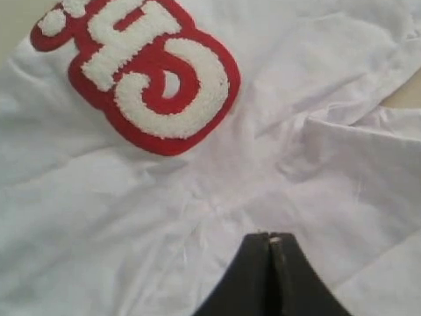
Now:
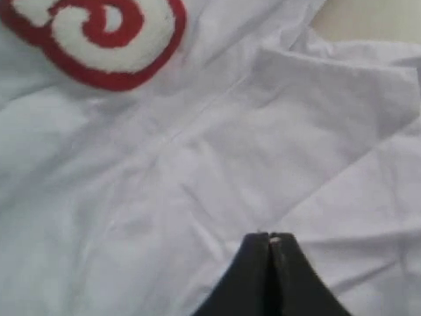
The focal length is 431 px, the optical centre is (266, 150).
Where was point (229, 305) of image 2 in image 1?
on the gripper
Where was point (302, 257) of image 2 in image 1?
on the gripper
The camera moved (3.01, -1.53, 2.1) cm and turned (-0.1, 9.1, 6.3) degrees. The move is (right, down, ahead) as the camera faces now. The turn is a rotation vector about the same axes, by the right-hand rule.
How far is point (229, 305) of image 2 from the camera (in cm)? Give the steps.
Same point in image 1: it moves with the camera, so can't triangulate
Depth by eye ≈ 8.0 cm
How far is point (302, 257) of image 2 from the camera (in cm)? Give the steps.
Same point in image 1: it moves with the camera, so can't triangulate
Depth by eye ≈ 10.1 cm
